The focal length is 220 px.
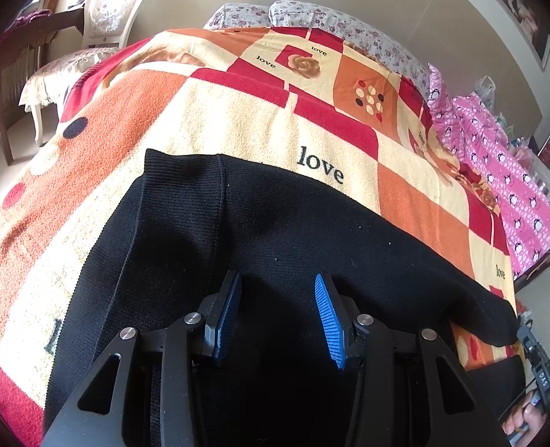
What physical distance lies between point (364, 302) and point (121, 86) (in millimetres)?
341

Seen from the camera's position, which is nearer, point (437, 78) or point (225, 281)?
point (225, 281)

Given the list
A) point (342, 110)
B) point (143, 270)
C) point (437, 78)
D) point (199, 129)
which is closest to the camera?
point (143, 270)

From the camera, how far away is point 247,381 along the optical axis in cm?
9.5

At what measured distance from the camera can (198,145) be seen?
18.9 centimetres

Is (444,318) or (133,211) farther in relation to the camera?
(444,318)

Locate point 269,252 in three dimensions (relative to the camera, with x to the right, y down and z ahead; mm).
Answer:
(-4, 17, 133)

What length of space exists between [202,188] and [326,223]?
0.08 m

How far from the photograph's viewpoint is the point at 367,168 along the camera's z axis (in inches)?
9.65

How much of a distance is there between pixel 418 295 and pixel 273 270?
0.12 m

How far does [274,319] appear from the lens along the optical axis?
0.387 feet

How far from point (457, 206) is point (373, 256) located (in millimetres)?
303

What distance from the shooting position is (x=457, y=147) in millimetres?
816

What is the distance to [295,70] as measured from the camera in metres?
0.50

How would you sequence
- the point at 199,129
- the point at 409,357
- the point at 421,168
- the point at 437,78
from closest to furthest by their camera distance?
the point at 409,357 < the point at 199,129 < the point at 421,168 < the point at 437,78

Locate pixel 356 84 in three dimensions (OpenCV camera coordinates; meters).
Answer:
(0.259, -0.442, 0.573)

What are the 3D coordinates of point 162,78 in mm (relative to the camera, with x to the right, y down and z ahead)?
(-140, -180, 206)

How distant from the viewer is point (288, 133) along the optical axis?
22.6cm

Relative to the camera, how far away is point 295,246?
13.8cm

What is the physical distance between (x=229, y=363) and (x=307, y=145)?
0.21 meters

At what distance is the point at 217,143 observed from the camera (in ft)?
0.64

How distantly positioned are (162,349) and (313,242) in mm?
107

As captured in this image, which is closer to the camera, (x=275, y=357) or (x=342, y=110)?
(x=275, y=357)
